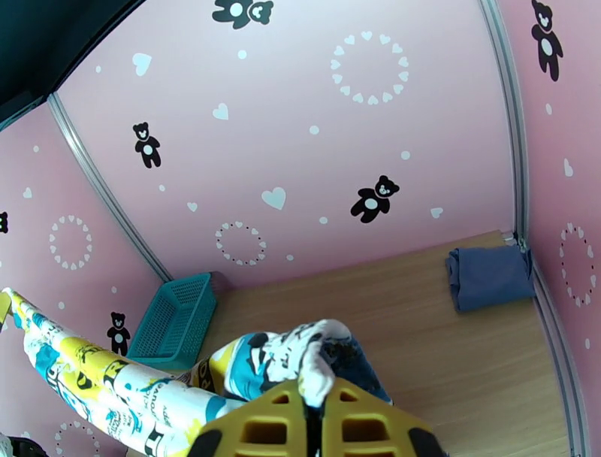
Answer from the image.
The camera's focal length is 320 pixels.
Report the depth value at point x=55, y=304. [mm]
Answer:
Along the camera's viewing axis, point x=55, y=304 is 645 millimeters out.
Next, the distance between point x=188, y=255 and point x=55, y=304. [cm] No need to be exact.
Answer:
The direct distance between point x=188, y=255 and point x=55, y=304 works out to 51 centimeters.
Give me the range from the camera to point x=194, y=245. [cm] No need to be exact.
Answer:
The camera sees point x=194, y=245 at a depth of 98 centimeters.
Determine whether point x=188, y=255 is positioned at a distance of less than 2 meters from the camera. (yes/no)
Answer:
Yes.
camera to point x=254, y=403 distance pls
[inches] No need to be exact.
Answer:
Looking through the camera, point x=254, y=403 is about 3 inches away.
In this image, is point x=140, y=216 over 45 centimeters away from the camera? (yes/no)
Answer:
Yes.
